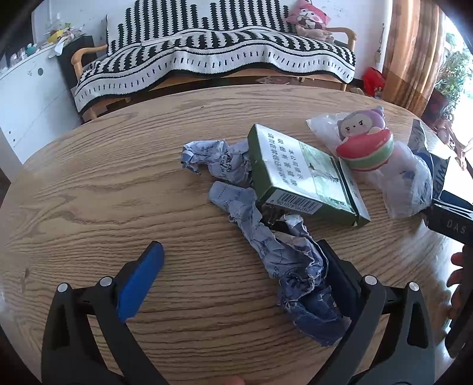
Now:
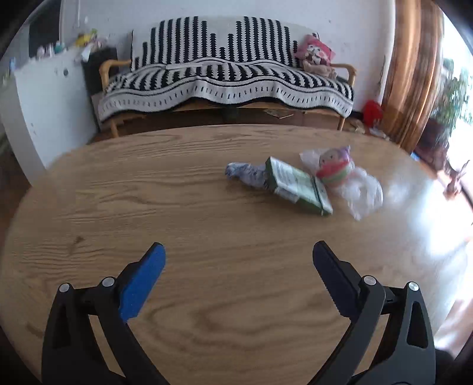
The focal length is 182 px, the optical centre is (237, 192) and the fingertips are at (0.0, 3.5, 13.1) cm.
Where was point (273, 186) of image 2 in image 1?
[265, 185]
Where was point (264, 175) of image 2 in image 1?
[245, 161]
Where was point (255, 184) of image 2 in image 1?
[231, 179]
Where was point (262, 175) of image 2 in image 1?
[242, 162]
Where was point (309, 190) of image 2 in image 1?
[334, 186]
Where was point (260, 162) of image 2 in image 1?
[241, 137]
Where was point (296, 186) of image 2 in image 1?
[312, 180]
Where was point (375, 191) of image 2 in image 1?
[424, 179]
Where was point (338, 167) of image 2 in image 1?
[375, 141]
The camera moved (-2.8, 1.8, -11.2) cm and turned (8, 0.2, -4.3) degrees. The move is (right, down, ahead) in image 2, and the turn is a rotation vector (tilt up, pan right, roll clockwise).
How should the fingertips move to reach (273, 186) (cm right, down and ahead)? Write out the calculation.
Match in image 1: (265, 185)
Lens distortion: small
Without the rotation = (265, 185) rotated by (-8, -0.2, 4.3) degrees = (264, 213)
Shift in y = 213 - 186 = 27 px
Pixels from centre = 213 - 192 = 21 px
Depth = (focal length * move down - pixels from centre * move ahead) / shift = (182 * 1.8 - 21 * (-11.2)) / 27 = (327.6 - (-235.2)) / 27 = 562.8 / 27 = 20.8 cm
Right of the camera = (x - centre x) * depth / focal length = (273 - 237) * 20.8 / 182 = 4.1 cm
Down from the camera = (y - centre y) * depth / focal length = (186 - 192) * 20.8 / 182 = -0.7 cm
From the fingertips = (right, down, depth) - fingertips = (4.1, -0.7, 20.8) - (0.0, 3.5, 13.1) = (4.1, -4.2, 7.7) cm
Between the fingers? no
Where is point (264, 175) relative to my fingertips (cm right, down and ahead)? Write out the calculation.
Match in image 1: (245, 161)
Lens distortion: small
Without the rotation = (245, 161) rotated by (-8, -0.2, 4.3) degrees = (246, 187)
Shift in x = 246 - 264 = -18 px
Pixels from centre = 246 - 237 = 9 px
Depth = (focal length * move right - pixels from centre * move ahead) / shift = (182 * (-2.8) - 9 * (-11.2)) / (-18) = (-509.6 - (-100.8)) / (-18) = -408.8 / (-18) = 22.7 cm
Right of the camera = (x - centre x) * depth / focal length = (264 - 237) * 22.7 / 182 = 3.4 cm
Down from the camera = (y - centre y) * depth / focal length = (175 - 192) * 22.7 / 182 = -2.1 cm
From the fingertips = (right, down, depth) - fingertips = (3.4, -2.1, 22.7) - (0.0, 3.5, 13.1) = (3.4, -5.6, 9.6) cm
Between the fingers? no
